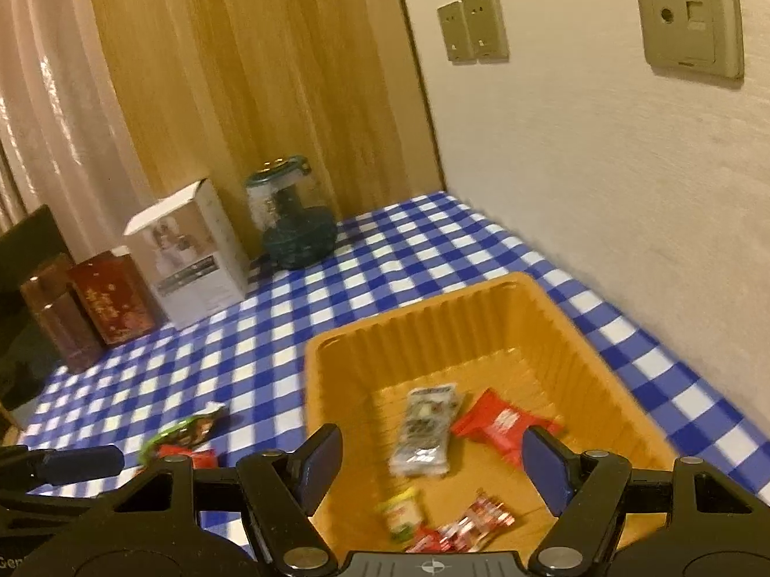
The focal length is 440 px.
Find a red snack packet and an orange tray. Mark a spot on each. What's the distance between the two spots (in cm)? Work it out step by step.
Red snack packet: at (492, 421), depth ~ 31.5 cm
Orange tray: at (499, 334), depth ~ 40.6 cm
Offset across the image ~ 6.6 cm
Depth offset = 40.6 - 31.5 = 9.1 cm
Straight-line distance = sqrt(offset across the image**2 + depth offset**2) = sqrt(6.6**2 + 9.1**2) = 11.2 cm
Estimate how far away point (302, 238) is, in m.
0.626
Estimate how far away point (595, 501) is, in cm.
7.2
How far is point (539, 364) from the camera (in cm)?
36.3
